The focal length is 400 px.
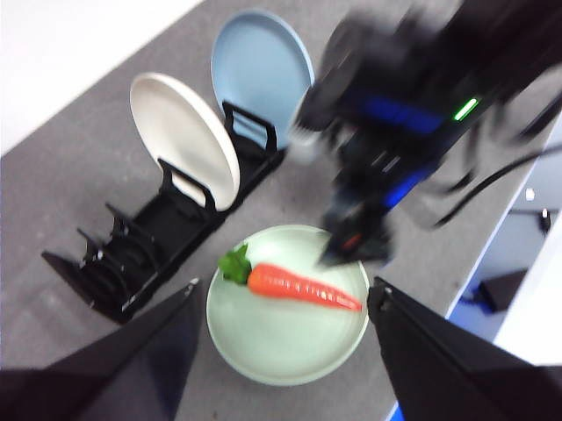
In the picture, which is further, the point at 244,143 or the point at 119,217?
the point at 244,143

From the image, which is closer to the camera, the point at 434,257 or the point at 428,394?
the point at 428,394

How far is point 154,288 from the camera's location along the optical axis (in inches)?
21.22

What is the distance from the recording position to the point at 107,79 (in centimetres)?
83.3

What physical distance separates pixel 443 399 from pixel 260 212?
51.2 centimetres

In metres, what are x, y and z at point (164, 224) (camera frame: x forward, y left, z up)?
(0.599, 0.184, -0.020)

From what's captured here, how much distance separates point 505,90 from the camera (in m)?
0.258

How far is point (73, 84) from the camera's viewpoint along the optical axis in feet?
2.618

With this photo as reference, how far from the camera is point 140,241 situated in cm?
55.7

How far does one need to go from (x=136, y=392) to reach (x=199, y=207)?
0.507 meters

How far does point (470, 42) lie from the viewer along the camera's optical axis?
0.827ft

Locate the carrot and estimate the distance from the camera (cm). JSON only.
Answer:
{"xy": [299, 285], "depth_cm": 49.1}

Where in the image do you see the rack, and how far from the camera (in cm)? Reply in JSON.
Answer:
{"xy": [140, 255], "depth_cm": 55.7}

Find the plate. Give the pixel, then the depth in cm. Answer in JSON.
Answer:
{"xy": [281, 350], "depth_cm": 47.6}

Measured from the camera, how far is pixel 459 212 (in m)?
0.543

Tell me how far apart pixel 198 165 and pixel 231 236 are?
4.47 inches

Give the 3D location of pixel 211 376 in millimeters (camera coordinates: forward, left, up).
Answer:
(475, 90, -197)

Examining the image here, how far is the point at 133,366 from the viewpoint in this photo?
0.276 ft

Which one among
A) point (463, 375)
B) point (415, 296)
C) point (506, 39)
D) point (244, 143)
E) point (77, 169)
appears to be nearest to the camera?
point (463, 375)

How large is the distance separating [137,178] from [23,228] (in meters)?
0.194
